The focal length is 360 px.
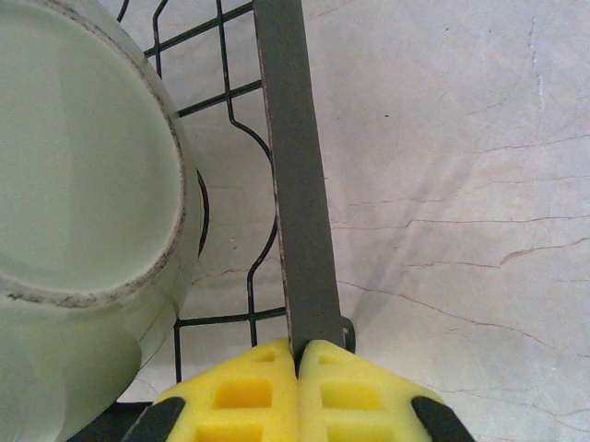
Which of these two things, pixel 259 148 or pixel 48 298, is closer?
pixel 48 298

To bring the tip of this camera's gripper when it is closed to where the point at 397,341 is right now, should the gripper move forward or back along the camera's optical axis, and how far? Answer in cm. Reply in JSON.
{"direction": "forward", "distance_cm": 4.5}

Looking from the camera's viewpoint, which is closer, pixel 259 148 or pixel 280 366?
pixel 280 366

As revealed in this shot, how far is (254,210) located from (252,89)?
0.195 feet

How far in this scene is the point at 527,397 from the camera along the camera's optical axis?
0.12 meters

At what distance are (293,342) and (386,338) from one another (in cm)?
7.0

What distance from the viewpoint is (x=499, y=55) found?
13.4 centimetres

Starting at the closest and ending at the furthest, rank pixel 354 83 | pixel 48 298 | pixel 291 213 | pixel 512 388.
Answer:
1. pixel 48 298
2. pixel 291 213
3. pixel 512 388
4. pixel 354 83

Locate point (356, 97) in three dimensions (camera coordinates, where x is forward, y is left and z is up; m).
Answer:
(0.154, -0.028, 0.054)

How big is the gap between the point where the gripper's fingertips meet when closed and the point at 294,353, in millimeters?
12

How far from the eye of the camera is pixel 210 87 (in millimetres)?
185

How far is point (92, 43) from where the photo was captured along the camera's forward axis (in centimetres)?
8.7

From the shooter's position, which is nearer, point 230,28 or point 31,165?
point 31,165

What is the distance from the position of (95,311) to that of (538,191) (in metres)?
0.14

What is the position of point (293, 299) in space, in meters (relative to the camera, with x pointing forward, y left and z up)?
(0.084, -0.001, -0.018)

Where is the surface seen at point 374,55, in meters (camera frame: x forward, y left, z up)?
(0.153, -0.036, 0.071)

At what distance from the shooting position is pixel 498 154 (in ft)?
0.43

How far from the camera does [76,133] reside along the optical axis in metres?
0.08

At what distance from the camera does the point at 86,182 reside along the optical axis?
0.262ft

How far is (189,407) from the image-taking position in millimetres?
60

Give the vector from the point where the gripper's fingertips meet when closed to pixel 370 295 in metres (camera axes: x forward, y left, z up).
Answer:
(0.051, -0.030, 0.006)

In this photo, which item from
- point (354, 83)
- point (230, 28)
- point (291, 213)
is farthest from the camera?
point (230, 28)

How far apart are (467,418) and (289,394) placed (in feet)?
0.32

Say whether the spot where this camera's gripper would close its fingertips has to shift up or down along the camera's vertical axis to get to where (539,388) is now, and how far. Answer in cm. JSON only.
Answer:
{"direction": "down", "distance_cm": 2.0}

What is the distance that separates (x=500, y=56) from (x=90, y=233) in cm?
14.9

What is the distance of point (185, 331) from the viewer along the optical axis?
0.579 feet

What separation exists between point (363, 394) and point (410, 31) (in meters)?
0.14
